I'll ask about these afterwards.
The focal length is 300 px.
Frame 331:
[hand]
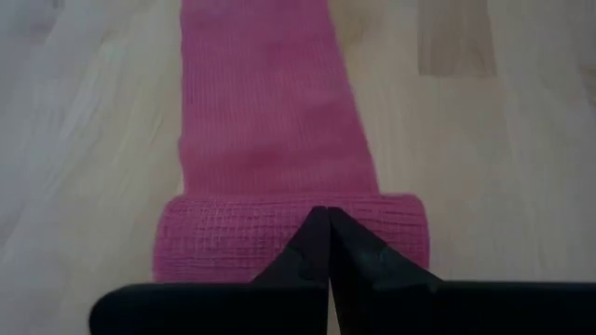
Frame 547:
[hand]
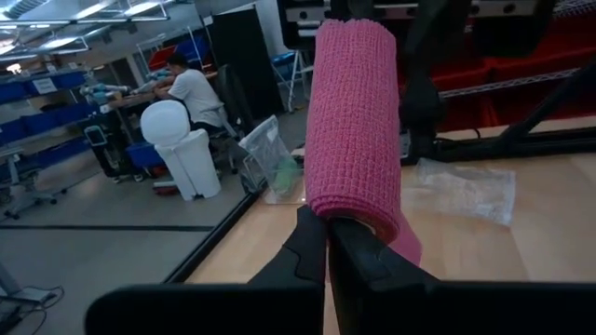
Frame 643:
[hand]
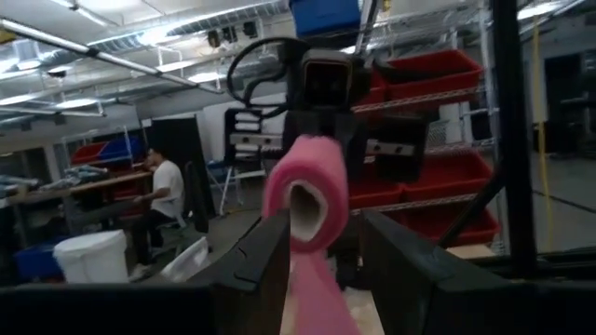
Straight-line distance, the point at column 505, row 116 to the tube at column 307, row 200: 0.601 metres.
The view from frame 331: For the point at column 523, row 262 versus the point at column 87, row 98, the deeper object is the point at column 87, row 98.
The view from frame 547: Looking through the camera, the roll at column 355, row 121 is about 0.115 metres away.
